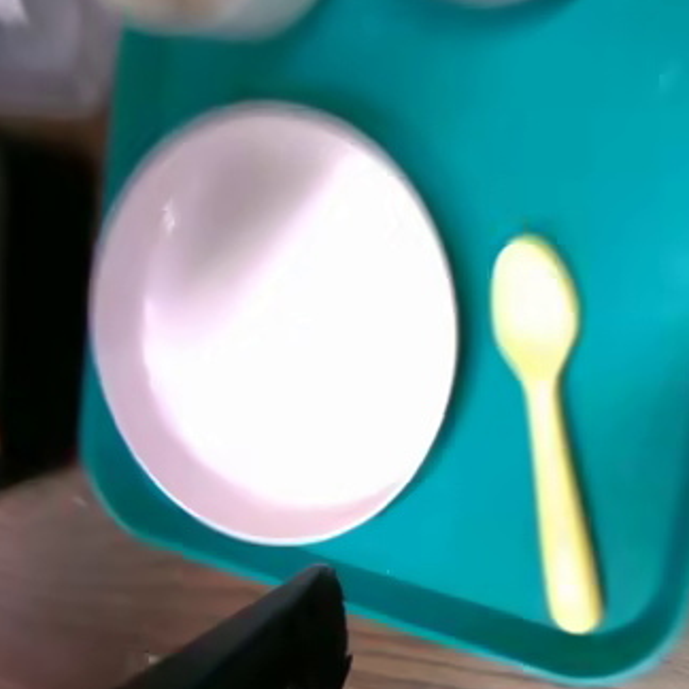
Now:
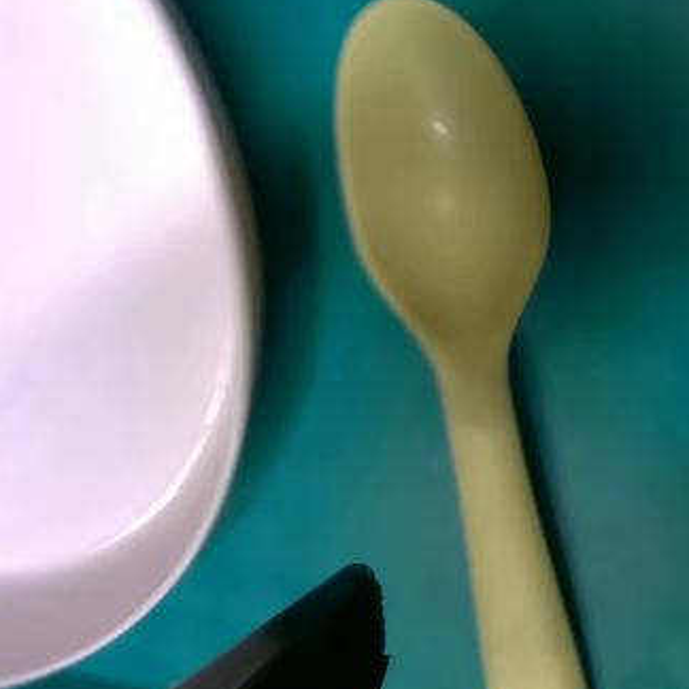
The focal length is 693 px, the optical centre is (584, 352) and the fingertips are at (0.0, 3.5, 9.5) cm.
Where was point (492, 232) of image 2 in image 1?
[552, 326]
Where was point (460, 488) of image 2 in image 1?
[533, 442]
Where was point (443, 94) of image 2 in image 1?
[535, 276]
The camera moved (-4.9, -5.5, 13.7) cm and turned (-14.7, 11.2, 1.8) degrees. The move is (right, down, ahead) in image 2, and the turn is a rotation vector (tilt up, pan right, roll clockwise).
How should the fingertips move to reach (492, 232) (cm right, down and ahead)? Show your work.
In image 1: (552, 326)
Lens distortion: small
Corrected for the turn = (552, 326) rotated by (14.7, -11.2, -1.8) degrees = (404, 141)
Disparity in y = 141 - 232 = -91 px
Pixels from centre = 141 - 352 = -211 px
Depth = (focal length * move down - pixels from centre * move ahead) / disparity = (693 * (-5.5) - (-211) * 13.7) / (-91) = (-3811.5 - (-2890.7)) / (-91) = -920.8 / (-91) = 10.1 cm
Right of the camera = (x - centre x) * depth / focal length = (492 - 584) * 10.1 / 693 = -1.3 cm
Down from the camera = (y - centre y) * depth / focal length = (232 - 352) * 10.1 / 693 = -1.7 cm
From the fingertips = (right, down, depth) - fingertips = (-1.3, -1.7, 10.1) - (0.0, 3.5, 9.5) = (-1.3, -5.2, 0.6) cm
Between the fingers? no
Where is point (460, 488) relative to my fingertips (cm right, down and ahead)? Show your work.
In image 1: (533, 442)
Lens distortion: small
Corrected for the turn = (533, 442) rotated by (14.7, -11.2, -1.8) degrees = (392, 267)
Disparity in y = 267 - 488 = -221 px
Pixels from centre = 267 - 352 = -85 px
Depth = (focal length * move down - pixels from centre * move ahead) / disparity = (693 * (-5.5) - (-85) * 13.7) / (-221) = (-3811.5 - (-1164.5)) / (-221) = -2647 / (-221) = 12.0 cm
Right of the camera = (x - centre x) * depth / focal length = (460 - 584) * 12.0 / 693 = -2.1 cm
Down from the camera = (y - centre y) * depth / focal length = (488 - 352) * 12.0 / 693 = 2.4 cm
From the fingertips = (right, down, depth) - fingertips = (-2.1, 2.4, 12.0) - (0.0, 3.5, 9.5) = (-2.1, -1.1, 2.5) cm
Between the fingers? no
